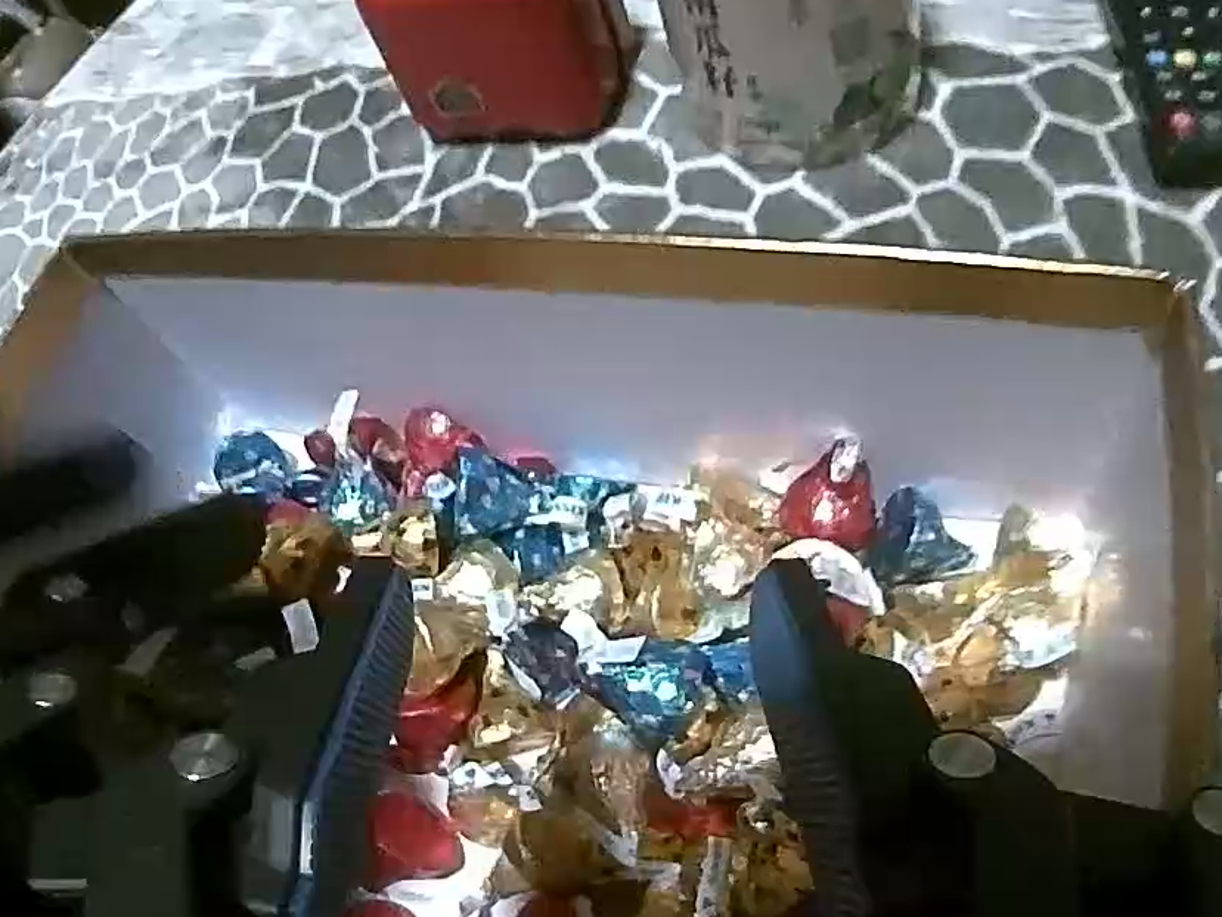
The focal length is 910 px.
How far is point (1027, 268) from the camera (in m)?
0.129
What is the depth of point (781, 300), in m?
0.154
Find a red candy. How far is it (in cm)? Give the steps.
Position in the image: (828, 505)
Endpoints: (822, 538), (848, 437)
Size in the image = sqrt((848 - 822)^2 + (538 - 437)^2) = 104 px
Actual size ≈ 2.2 cm
Depth = focal length * actual size / size in the image = 910 * 2.2 / 104 = 19.3 cm
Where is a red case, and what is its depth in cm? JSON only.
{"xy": [492, 5], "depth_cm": 27.1}
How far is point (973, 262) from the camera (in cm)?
13.3
